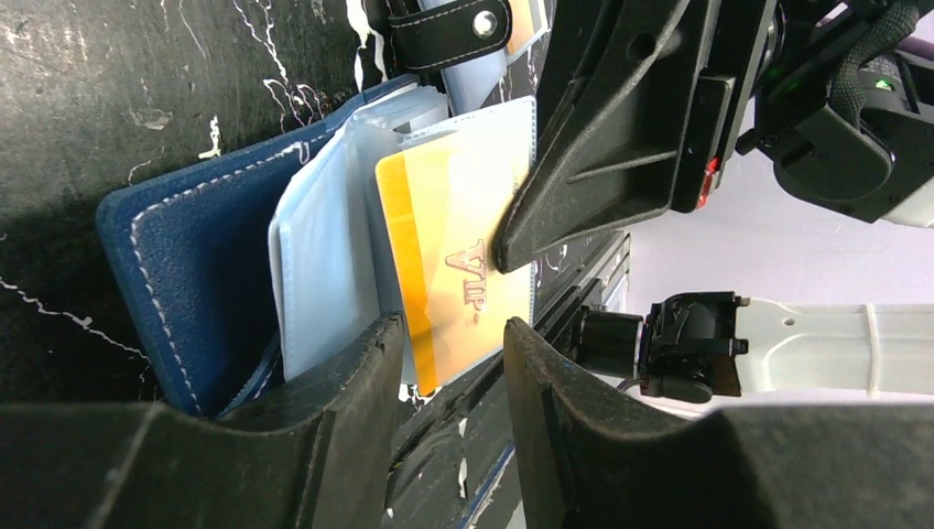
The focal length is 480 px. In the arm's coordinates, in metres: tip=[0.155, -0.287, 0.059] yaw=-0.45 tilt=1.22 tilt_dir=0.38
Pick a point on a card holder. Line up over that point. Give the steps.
Card holder: pixel (183, 223)
Spot straight below the gripper: (437, 324)
Offset right in the picture ≈ -0.067 m
Offset up in the picture ≈ 0.032 m
Picture right, in the arm's axes = (cos(yaw), sin(yaw)) = (cos(-0.45), sin(-0.45)) = (0.900, -0.435)
Picture up, in the arm's axes = (-sin(yaw), cos(yaw)) = (0.435, 0.900)
Move = offset right · picture right + offset up · picture up = -0.067 · (0.900, -0.435) + 0.032 · (0.435, 0.900) = (-0.046, 0.058) m
New position = tip + move = (0.155, -0.287) + (-0.046, 0.058) = (0.109, -0.229) m
Length of the move = √((-0.046)² + 0.058²) = 0.074 m
Lined up to begin with (within 0.02 m)? 0.074 ≥ 0.02, so no
